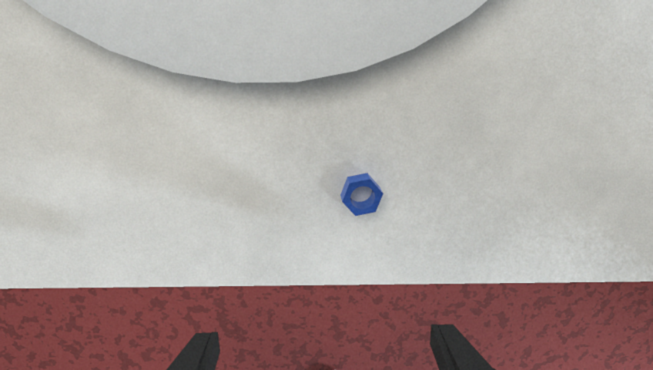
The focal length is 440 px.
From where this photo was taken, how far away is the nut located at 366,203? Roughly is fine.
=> 20 cm
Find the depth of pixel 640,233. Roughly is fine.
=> 22 cm
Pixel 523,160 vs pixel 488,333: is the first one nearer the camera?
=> yes
